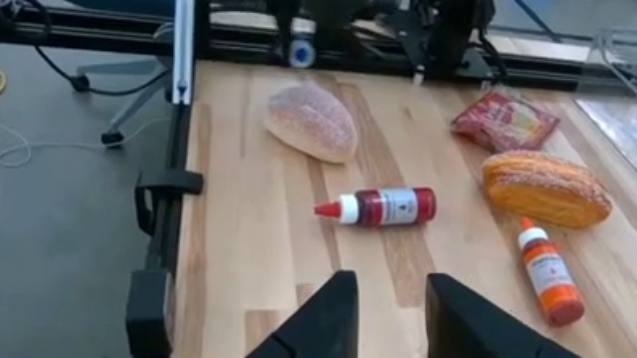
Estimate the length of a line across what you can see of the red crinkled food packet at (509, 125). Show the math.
Actual span ≈ 10.4 cm
Edge pixels: (470, 106), (542, 142)
Span in pixels = √((542 - 470)² + (142 - 106)²) = 80 px
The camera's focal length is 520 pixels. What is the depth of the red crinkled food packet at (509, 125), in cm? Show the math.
Depth = focal length · actual span / span in pixels = 520 · 10.4 / 80 = 67.6 cm
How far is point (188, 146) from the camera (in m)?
0.555
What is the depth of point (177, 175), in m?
0.505
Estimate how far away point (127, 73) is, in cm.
210.6
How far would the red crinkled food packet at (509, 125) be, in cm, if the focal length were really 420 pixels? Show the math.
Depth = focal length · actual span / span in pixels = 420 · 10.4 / 80 = 54.6 cm
